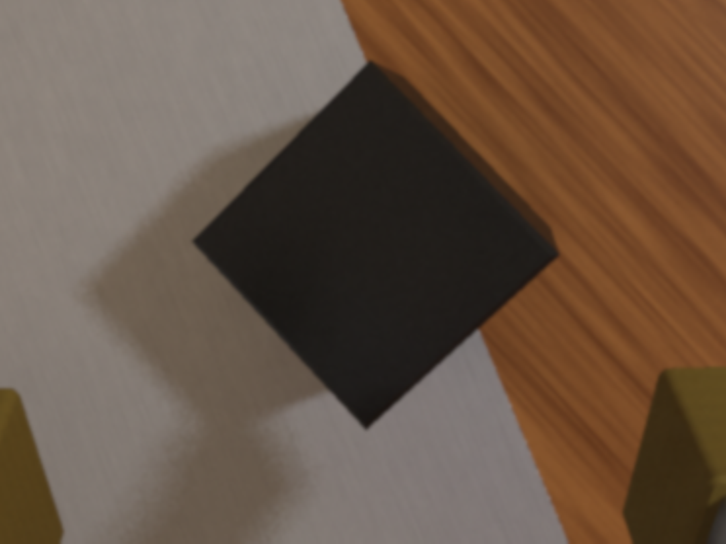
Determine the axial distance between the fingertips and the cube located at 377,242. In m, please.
I'd say 0.046 meters.
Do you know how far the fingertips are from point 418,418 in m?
0.090 meters, roughly.
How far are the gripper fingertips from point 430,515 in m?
My estimate: 0.098 meters.
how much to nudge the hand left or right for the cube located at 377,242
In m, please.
Close to 0.007 meters right.
